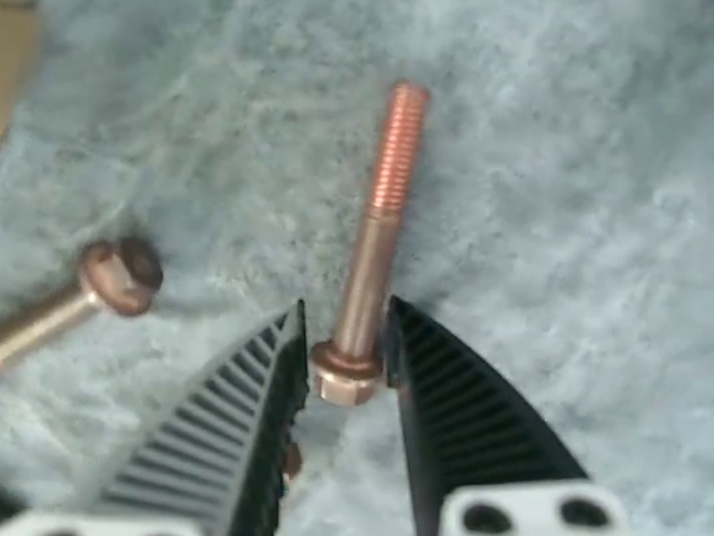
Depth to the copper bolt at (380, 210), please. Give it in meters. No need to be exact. I'd say 0.13 meters.
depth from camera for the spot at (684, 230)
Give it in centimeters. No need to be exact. The spot at (684, 230) sits about 13 centimeters away.
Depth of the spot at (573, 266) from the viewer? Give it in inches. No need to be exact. The spot at (573, 266) sits about 5 inches away.
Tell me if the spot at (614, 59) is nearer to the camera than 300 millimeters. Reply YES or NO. YES.
